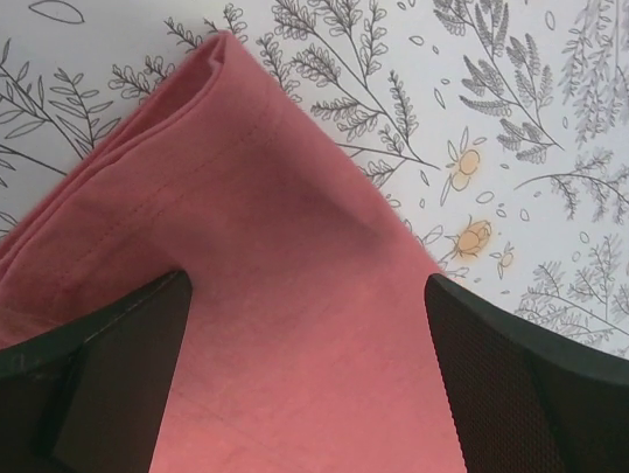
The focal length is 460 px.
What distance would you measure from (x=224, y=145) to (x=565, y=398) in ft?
0.330

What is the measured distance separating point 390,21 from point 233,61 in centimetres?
5.7

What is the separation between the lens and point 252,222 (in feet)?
0.477

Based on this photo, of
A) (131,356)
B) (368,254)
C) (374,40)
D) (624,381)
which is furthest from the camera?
(368,254)

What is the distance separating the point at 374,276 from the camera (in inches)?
6.93

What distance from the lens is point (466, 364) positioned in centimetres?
11.0

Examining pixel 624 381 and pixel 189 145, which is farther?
pixel 189 145

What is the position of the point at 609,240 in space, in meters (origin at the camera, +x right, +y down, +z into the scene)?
(0.166, 0.002, 0.258)

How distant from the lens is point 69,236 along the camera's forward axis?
12.4cm

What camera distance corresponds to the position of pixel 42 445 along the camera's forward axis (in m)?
0.069

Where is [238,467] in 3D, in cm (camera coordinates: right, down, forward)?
(-3.2, 9.7, 19.3)

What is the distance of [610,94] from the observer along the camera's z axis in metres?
0.208

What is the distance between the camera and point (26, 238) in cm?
12.3

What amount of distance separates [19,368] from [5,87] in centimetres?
7.5

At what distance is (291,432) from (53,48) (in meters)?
0.166

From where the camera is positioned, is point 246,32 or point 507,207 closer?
point 246,32

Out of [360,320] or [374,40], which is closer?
[374,40]

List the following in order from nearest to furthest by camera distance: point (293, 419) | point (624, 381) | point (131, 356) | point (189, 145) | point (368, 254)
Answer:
1. point (624, 381)
2. point (131, 356)
3. point (189, 145)
4. point (368, 254)
5. point (293, 419)

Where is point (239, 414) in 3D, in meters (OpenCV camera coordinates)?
(-0.030, 0.070, 0.182)

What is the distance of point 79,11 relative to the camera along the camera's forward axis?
0.109m

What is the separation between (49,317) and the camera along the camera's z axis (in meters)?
0.133

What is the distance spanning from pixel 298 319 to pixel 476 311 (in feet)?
0.260

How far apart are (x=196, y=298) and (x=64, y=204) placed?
2.02 inches
